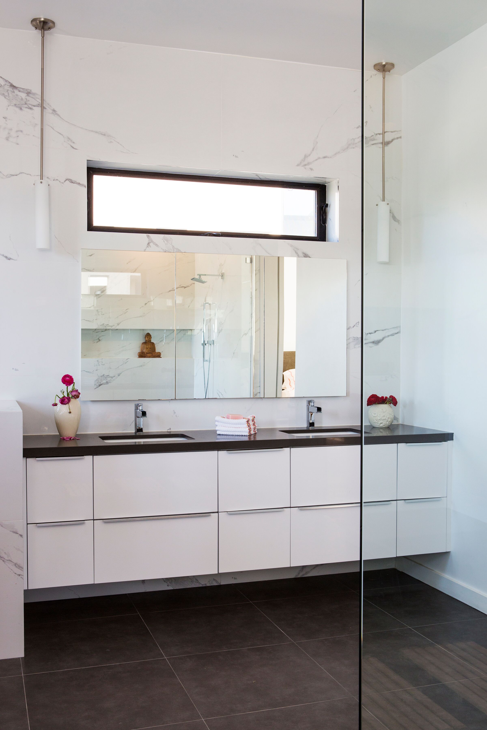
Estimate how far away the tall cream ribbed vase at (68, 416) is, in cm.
321.9
